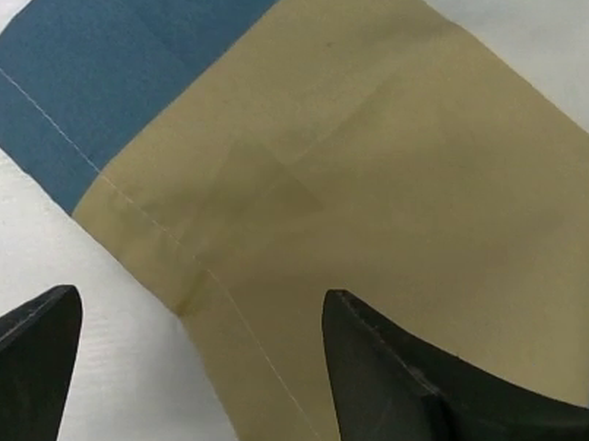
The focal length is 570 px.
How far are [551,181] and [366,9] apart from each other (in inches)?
3.76

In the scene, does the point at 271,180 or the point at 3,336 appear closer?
the point at 3,336

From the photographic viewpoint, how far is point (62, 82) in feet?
0.684

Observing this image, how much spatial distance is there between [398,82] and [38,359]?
166 mm

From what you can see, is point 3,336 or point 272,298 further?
point 272,298

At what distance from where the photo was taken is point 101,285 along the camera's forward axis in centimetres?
21.8

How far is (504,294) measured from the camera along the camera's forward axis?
0.753ft

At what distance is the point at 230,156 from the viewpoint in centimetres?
22.0

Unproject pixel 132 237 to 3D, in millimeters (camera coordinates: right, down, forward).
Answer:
(-63, 7, 218)

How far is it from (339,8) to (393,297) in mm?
113

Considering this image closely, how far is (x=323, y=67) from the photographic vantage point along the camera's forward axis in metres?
0.221

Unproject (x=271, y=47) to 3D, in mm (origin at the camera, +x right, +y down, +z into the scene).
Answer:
(-9, -65, 218)

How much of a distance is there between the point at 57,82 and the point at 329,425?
0.171m

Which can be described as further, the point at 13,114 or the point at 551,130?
the point at 551,130

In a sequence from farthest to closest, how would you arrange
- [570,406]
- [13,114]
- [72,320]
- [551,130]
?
[551,130], [13,114], [72,320], [570,406]

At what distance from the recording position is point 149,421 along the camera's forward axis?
22.5 cm

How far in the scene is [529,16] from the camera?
0.230m

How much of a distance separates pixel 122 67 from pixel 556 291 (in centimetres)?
18.6

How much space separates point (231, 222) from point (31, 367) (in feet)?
0.401

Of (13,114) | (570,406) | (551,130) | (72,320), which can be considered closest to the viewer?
(570,406)

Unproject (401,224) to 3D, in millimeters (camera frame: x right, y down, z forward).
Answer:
(40, 2, 227)

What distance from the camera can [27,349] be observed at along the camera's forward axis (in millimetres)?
104

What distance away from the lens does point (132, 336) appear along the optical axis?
0.725 ft
